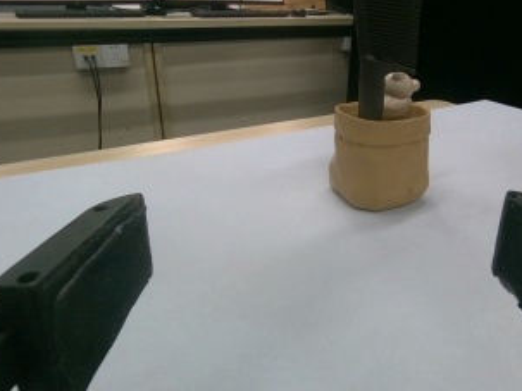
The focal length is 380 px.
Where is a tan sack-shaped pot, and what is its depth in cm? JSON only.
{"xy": [379, 164], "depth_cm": 28.9}
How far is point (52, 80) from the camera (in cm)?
124.1
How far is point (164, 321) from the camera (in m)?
0.204
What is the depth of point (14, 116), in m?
1.227
